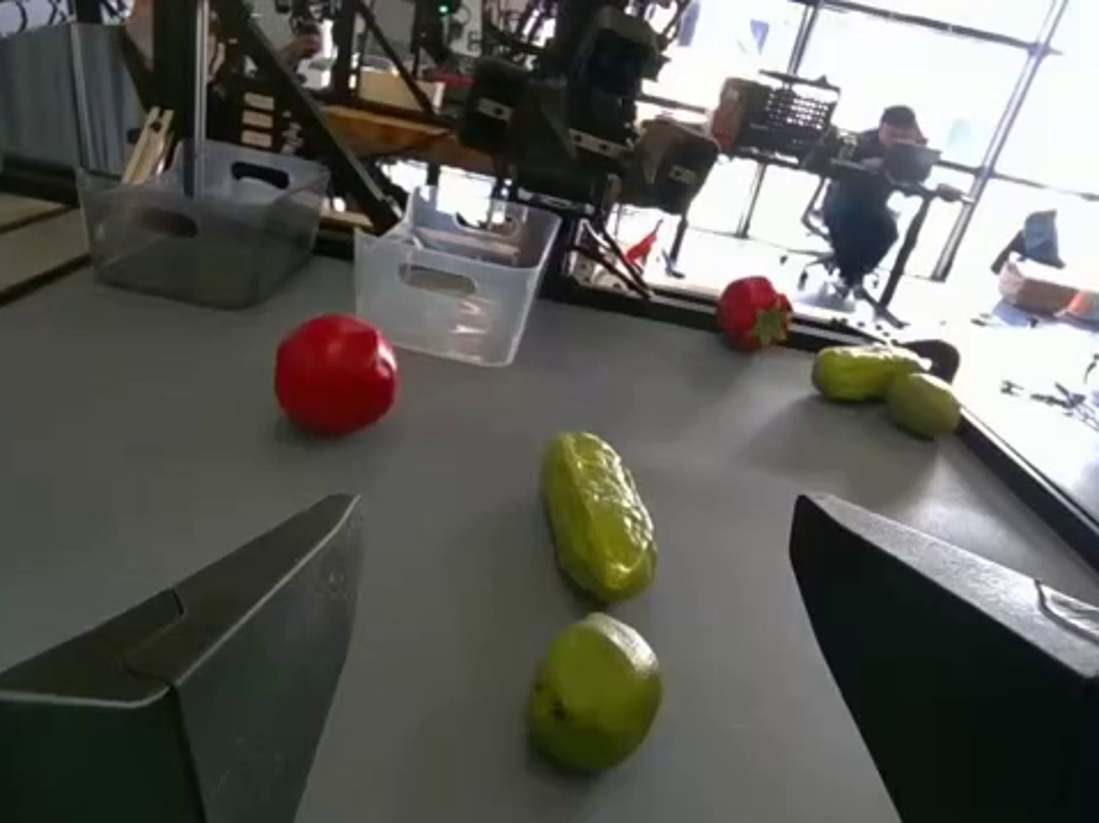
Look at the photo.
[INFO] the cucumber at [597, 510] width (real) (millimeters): 47
